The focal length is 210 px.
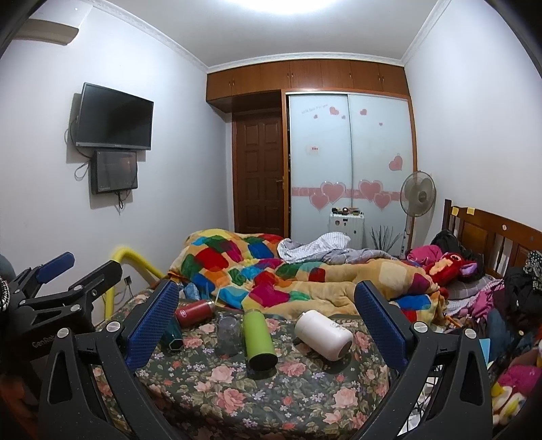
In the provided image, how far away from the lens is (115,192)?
4.095 feet

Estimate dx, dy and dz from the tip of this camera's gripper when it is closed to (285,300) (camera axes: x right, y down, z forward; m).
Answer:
(0.085, 0.280, 0.698)

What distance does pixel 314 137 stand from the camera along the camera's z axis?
2167 mm

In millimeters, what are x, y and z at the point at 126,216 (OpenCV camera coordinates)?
(-1070, -56, 1373)

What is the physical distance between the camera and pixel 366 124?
1959 mm

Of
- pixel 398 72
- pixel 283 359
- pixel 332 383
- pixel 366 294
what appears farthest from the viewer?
pixel 398 72

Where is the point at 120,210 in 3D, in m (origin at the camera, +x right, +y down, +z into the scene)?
(-1.085, -0.106, 1.306)

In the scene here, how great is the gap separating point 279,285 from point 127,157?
1365mm

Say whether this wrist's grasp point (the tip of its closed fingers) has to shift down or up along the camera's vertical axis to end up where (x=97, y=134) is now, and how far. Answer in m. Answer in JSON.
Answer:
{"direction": "up", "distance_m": 0.618}

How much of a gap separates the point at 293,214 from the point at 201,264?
1593 mm

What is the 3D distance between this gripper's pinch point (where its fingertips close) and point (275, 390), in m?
0.376

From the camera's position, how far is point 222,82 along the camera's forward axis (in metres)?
2.243

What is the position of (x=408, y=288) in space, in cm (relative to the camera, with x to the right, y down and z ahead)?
(60.3, 27.0, 69.6)

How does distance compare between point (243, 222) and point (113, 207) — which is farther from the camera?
point (243, 222)

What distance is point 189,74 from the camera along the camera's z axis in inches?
74.42

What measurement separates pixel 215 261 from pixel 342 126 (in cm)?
198.6

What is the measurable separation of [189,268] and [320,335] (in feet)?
2.574

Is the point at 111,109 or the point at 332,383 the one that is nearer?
the point at 332,383

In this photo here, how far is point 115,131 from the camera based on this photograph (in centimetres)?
109.1

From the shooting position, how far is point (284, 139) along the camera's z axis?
2235mm

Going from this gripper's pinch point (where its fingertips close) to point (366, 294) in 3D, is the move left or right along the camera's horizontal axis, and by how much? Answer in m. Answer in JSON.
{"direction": "right", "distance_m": 0.052}

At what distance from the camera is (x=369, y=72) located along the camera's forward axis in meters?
1.762

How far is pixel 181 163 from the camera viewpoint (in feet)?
6.720

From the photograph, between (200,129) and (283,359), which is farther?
(200,129)

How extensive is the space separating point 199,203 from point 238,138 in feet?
4.095

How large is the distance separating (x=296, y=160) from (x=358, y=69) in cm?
143.1

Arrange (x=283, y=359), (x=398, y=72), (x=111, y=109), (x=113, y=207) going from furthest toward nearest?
(x=398, y=72), (x=113, y=207), (x=111, y=109), (x=283, y=359)
